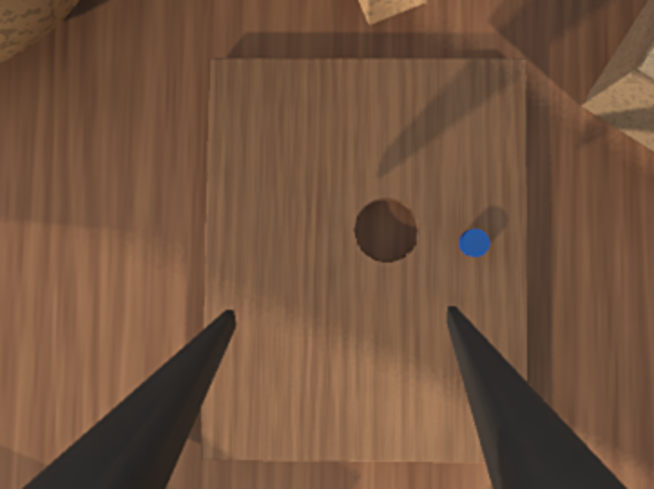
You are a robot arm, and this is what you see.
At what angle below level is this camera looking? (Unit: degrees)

84

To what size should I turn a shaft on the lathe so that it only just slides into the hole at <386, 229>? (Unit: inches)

1

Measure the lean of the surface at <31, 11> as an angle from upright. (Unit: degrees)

8

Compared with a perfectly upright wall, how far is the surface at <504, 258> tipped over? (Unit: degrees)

90

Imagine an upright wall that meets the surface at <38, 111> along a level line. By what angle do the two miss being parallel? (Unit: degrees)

90

